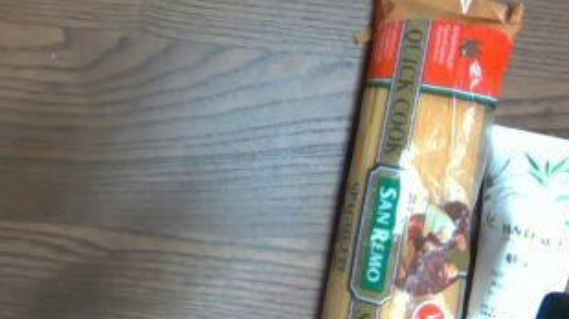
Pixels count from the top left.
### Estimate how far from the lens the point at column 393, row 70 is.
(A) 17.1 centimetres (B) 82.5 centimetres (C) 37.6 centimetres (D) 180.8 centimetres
(C) 37.6 centimetres

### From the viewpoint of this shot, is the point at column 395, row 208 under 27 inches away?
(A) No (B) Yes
(B) Yes

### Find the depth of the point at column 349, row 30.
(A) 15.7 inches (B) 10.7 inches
(A) 15.7 inches

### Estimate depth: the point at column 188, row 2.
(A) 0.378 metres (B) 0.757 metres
(A) 0.378 metres

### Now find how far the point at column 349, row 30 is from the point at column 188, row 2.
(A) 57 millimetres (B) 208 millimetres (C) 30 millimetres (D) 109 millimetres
(D) 109 millimetres

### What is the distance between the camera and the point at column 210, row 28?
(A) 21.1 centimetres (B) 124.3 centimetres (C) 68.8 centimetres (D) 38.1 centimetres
(D) 38.1 centimetres

